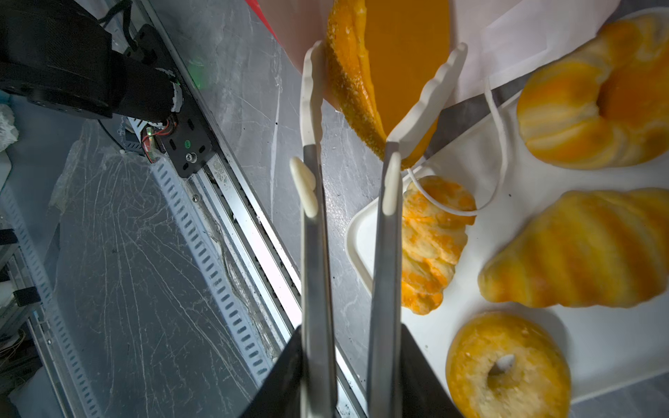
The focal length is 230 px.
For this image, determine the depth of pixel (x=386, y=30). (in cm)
12 centimeters

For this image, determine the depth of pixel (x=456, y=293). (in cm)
22 centimeters

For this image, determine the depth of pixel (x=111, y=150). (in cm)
37 centimeters

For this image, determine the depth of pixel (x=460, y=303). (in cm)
22 centimeters

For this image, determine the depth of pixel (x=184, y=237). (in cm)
33 centimeters

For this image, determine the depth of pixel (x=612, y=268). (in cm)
15 centimeters

